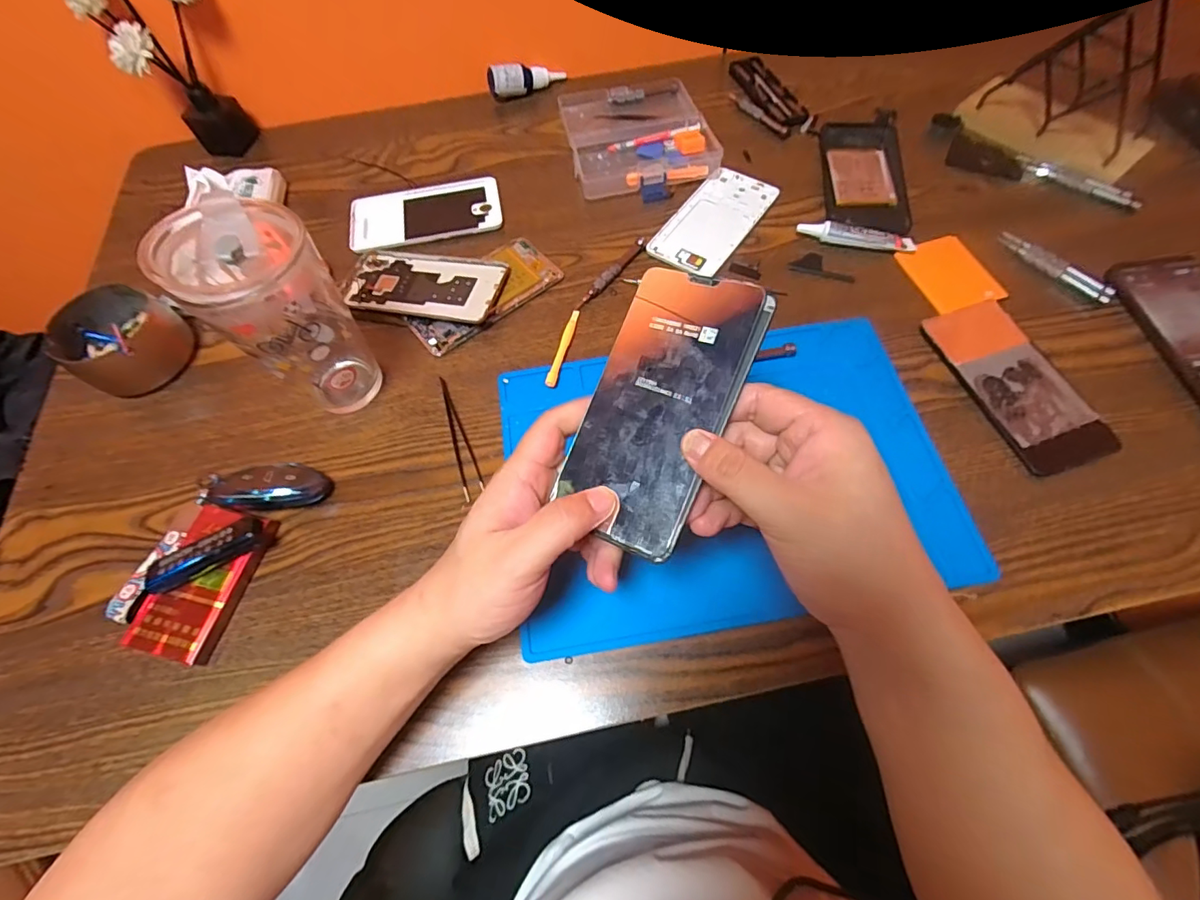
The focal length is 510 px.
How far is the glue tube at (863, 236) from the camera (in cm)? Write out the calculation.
Opposite edges: (796, 226), (915, 250)
True size ≈ 11.3 cm
Apparent size = √((915 − 796)² + (250 − 226)²) = 121 px
Distance from the camera = focal length × true size / apparent size = 510 × 11.3 / 121 = 47.6 cm
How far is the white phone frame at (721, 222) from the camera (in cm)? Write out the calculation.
Opposite edges: (750, 176), (674, 267)
True size ≈ 11.7 cm
Apparent size = √((750 − 674)² + (267 − 176)²) = 119 px
Distance from the camera = focal length × true size / apparent size = 510 × 11.7 / 119 = 50.1 cm
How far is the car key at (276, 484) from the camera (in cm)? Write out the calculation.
Opposite edges: (200, 497), (334, 482)
True size ≈ 10.1 cm
Apparent size = √((334 − 200)² + (497 − 482)²) = 135 px
Distance from the camera = focal length × true size / apparent size = 510 × 10.1 / 135 = 38.2 cm
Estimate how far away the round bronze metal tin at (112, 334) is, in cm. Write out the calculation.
Opposite edges: (63, 306), (181, 375)
True size ≈ 11.7 cm
Apparent size = √((181 − 63)² + (375 − 306)²) = 137 px
Distance from the camera = focal length × true size / apparent size = 510 × 11.7 / 137 = 43.6 cm
